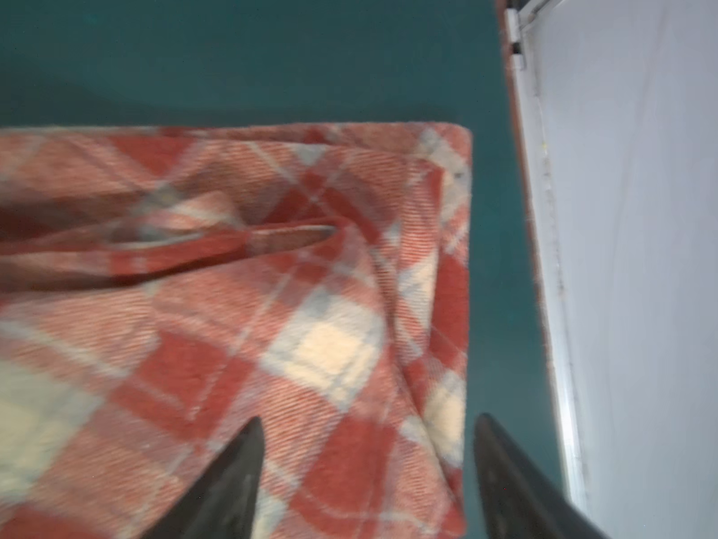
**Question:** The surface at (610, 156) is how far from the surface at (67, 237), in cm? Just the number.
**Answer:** 30.9

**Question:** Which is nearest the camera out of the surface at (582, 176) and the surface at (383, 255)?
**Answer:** surface at (383, 255)

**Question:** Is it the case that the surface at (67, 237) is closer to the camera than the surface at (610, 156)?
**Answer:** Yes

